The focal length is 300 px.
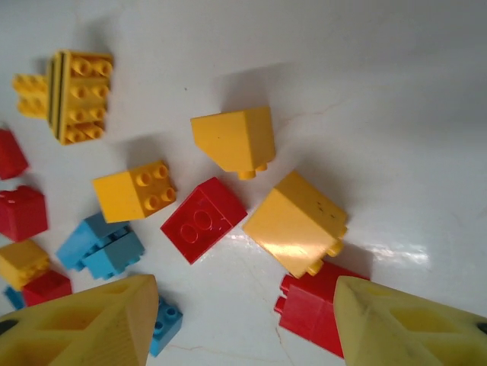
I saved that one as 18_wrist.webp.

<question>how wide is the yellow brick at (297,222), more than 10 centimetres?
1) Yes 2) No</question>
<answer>2)</answer>
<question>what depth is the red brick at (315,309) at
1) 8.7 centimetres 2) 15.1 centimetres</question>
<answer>2)</answer>
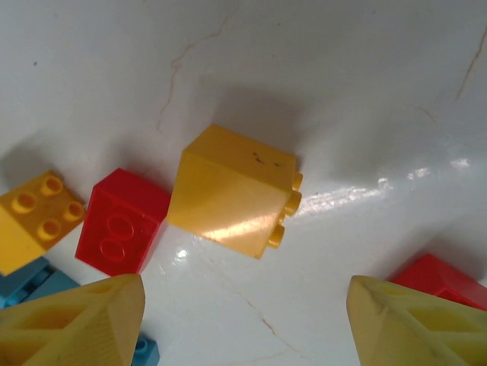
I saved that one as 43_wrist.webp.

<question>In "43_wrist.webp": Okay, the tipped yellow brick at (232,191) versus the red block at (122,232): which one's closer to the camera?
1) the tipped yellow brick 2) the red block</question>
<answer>1)</answer>
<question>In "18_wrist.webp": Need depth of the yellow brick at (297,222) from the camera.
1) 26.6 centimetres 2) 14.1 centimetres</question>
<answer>2)</answer>
